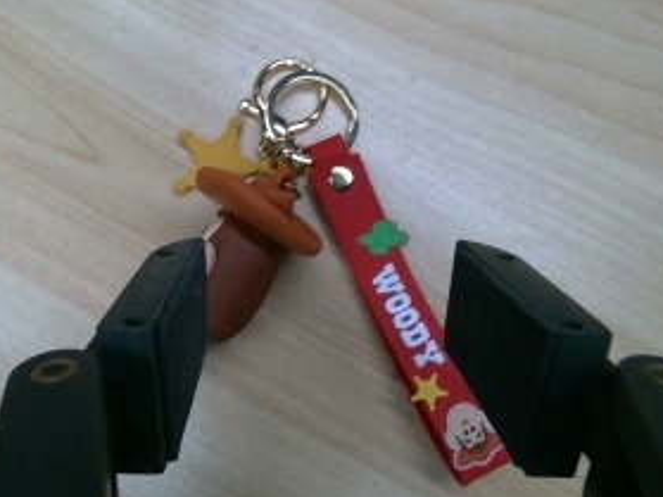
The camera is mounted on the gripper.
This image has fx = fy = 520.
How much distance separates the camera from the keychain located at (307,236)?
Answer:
13.8 cm.
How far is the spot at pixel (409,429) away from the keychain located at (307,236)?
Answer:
6.9 cm.
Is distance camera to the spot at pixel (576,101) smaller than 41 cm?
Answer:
Yes.
